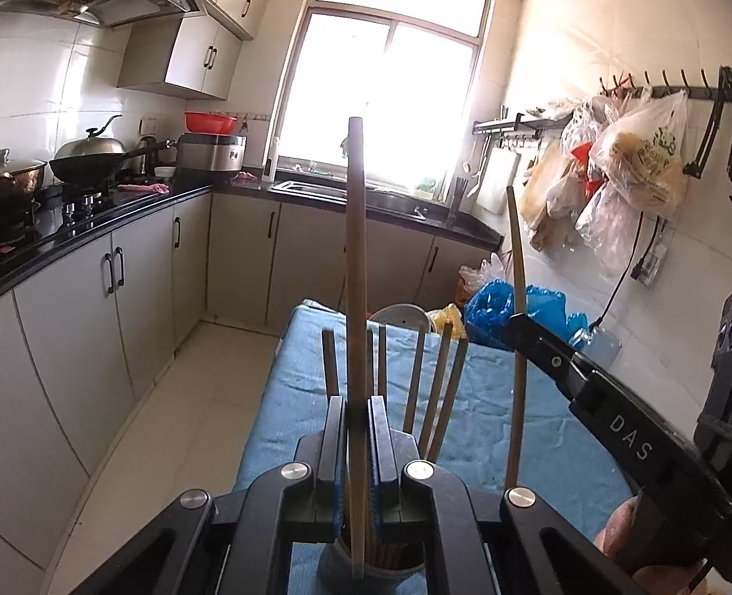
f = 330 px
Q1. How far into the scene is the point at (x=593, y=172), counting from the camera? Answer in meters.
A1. Approximately 0.733 m.

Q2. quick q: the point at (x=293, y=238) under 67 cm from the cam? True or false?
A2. false

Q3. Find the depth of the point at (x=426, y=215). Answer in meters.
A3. Maybe 1.750 m.

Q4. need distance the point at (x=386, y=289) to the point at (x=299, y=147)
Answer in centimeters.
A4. Roughly 112.7 cm.

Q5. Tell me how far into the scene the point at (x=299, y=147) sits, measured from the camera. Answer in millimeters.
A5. 1952 mm from the camera.

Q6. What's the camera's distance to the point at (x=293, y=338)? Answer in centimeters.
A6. It's about 53.4 cm away.

